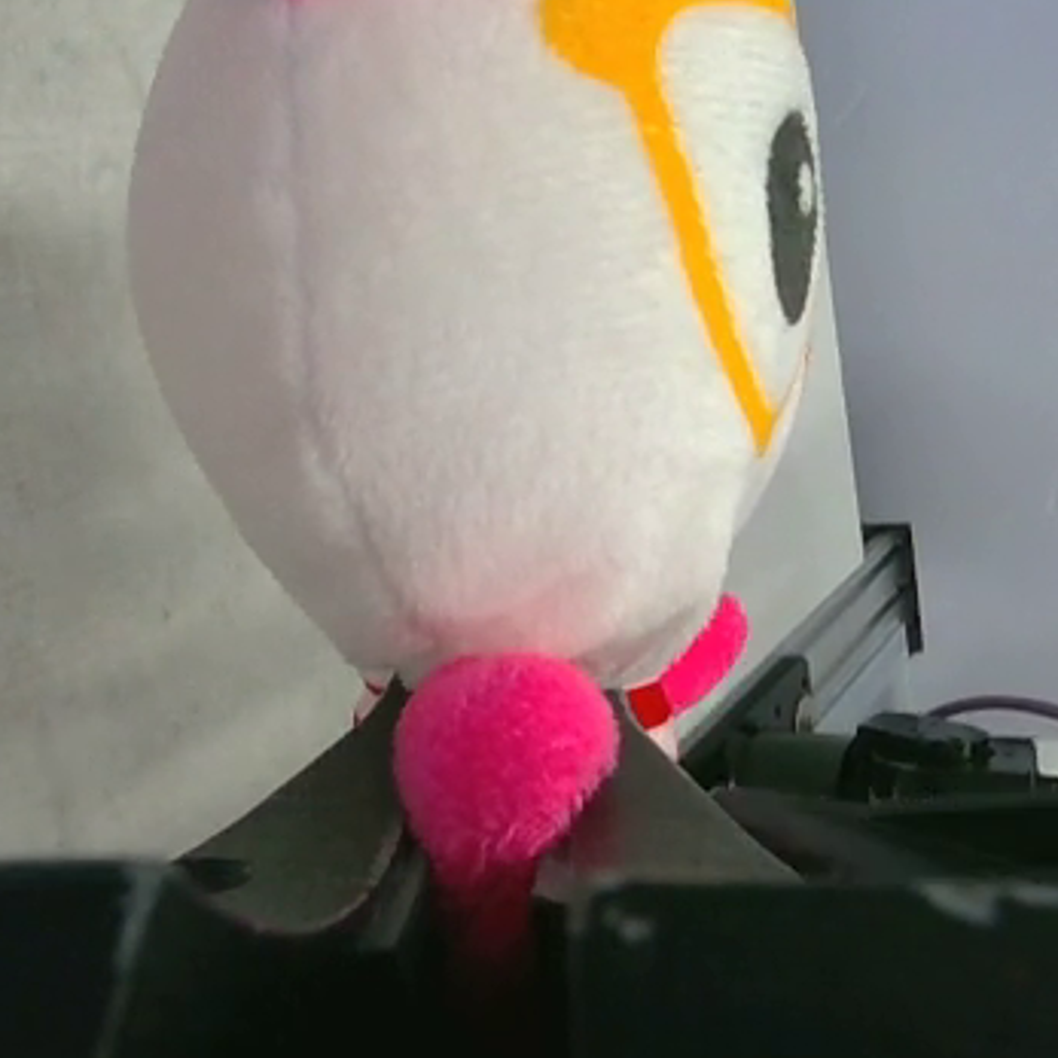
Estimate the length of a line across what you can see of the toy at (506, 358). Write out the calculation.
Real size ≈ 5.9 cm
Edge pixels: (150, 358), (803, 358)
Size in the image = 803 - 150 = 653 px
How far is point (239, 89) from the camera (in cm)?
9.5
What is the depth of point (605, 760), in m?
0.094
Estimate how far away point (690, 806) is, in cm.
8.8
